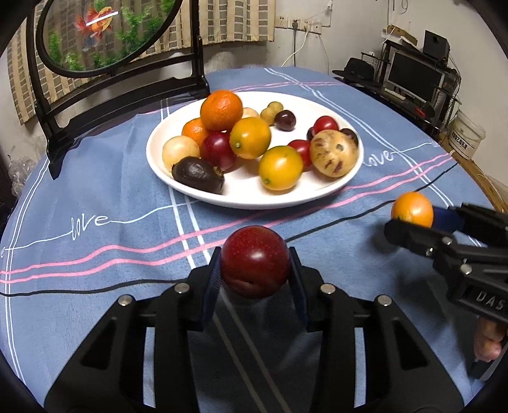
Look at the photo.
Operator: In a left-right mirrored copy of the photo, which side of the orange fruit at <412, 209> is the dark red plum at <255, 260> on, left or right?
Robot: Right
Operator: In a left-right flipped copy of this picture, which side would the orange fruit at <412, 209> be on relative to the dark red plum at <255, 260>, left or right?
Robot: Left
